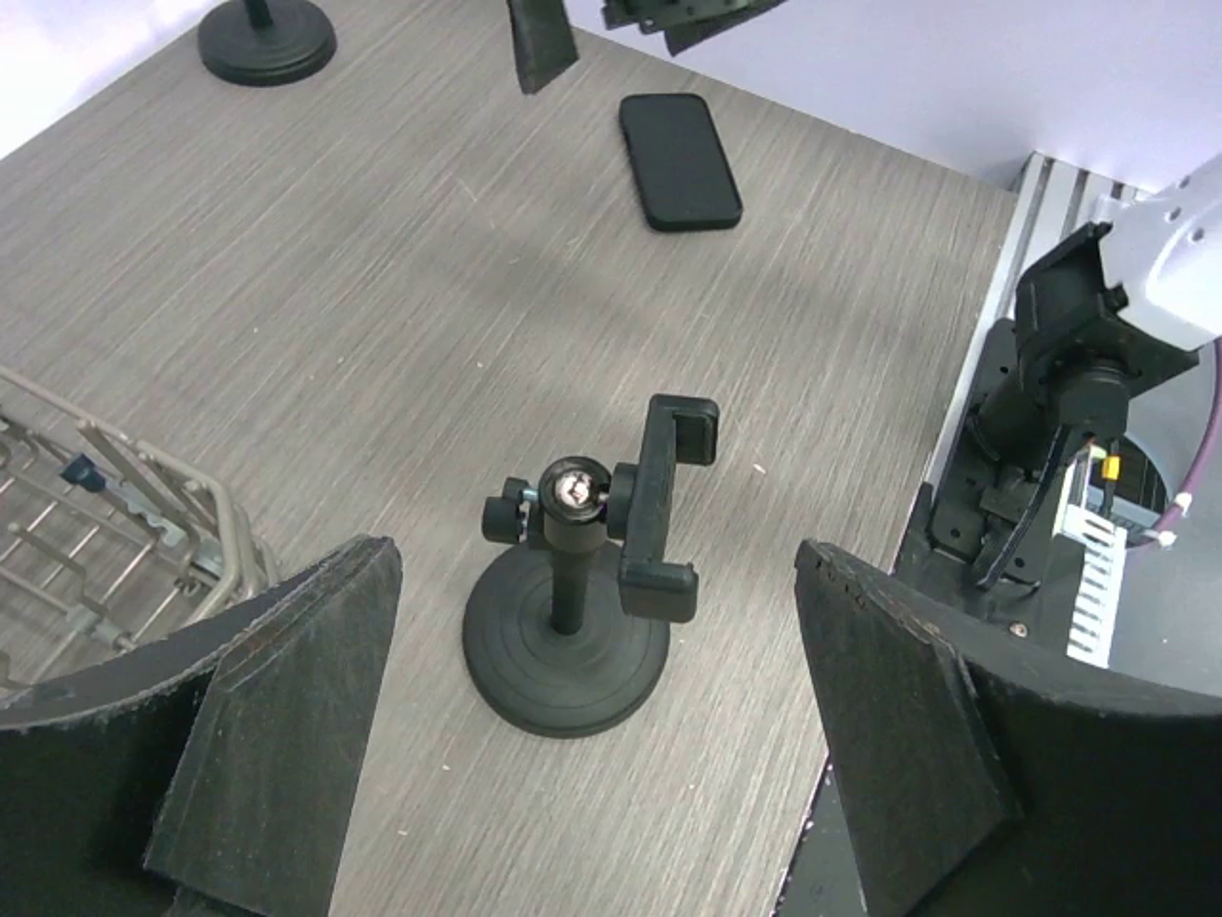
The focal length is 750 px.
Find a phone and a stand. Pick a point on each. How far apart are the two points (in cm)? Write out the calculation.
Phone: at (684, 180), depth ≈ 58.1 cm
Stand: at (256, 42), depth ≈ 62.1 cm
Gap across the image ≈ 37.8 cm
Depth gap = 62.1 - 58.1 = 4.0 cm
Distance = √(gap across the image² + depth gap²) = √(37.8² + 4.0²) = 38.0 cm
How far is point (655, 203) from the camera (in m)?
0.567
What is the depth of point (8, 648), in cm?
38.4
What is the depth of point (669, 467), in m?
0.249
